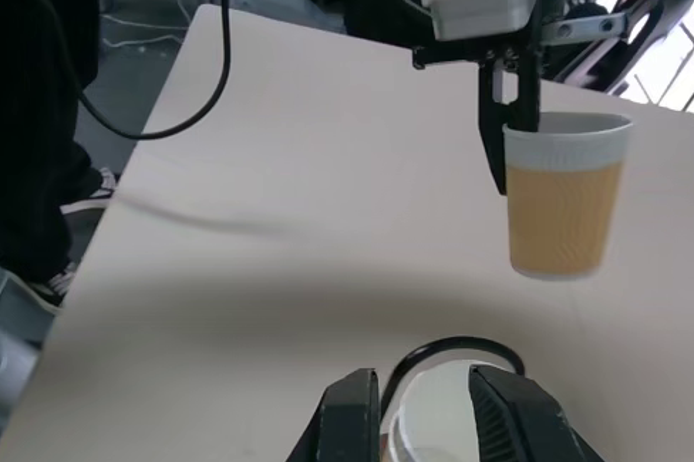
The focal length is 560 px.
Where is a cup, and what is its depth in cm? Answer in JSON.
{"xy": [565, 165], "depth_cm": 28.1}
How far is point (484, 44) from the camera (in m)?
0.285
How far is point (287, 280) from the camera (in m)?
0.421
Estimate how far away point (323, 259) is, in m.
0.441
